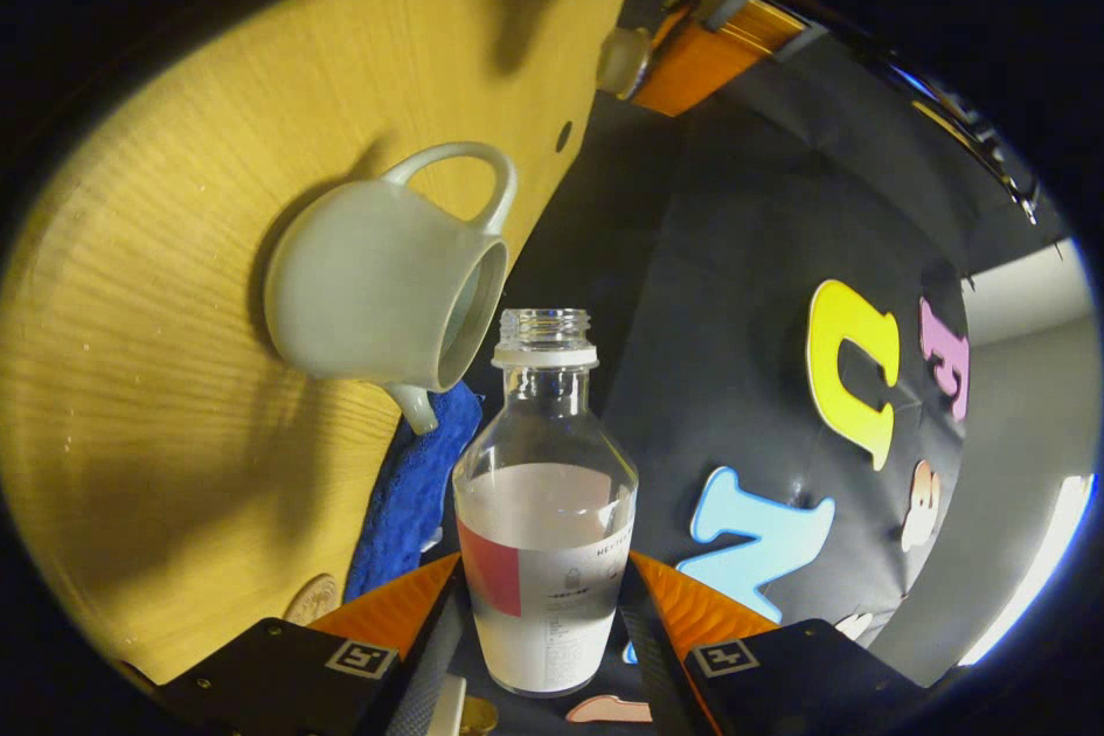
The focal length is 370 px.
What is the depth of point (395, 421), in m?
0.195
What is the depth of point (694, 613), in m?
0.084
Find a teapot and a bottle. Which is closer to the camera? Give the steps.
Teapot: at (369, 290), depth ≈ 6.1 cm
Bottle: at (544, 519), depth ≈ 9.0 cm
Comparison: 6.1 < 9.0
Closer: teapot
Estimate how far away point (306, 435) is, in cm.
11.0
